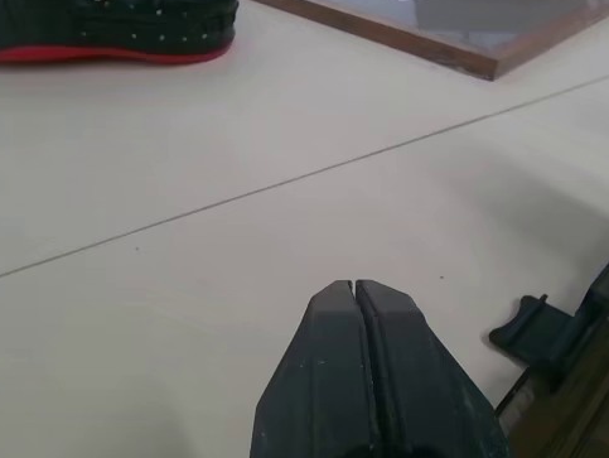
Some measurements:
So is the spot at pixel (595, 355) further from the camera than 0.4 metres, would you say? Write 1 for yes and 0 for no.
0
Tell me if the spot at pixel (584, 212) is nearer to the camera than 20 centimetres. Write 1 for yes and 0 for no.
0
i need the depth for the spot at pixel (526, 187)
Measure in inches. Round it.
Estimated at 11 inches.
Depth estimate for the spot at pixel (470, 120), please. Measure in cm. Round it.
Looks like 34 centimetres.
